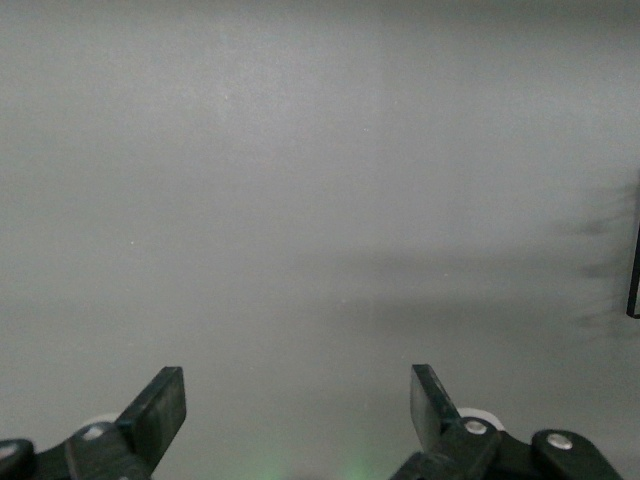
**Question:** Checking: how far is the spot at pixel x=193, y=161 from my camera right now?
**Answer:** 543 mm

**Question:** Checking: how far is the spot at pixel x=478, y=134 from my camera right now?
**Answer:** 530 mm

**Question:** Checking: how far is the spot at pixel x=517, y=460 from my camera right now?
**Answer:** 98 mm

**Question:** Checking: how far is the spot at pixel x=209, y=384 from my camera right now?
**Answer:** 622 mm

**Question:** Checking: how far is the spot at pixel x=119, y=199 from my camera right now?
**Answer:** 556 mm

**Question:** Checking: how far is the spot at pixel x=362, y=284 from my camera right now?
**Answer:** 580 mm

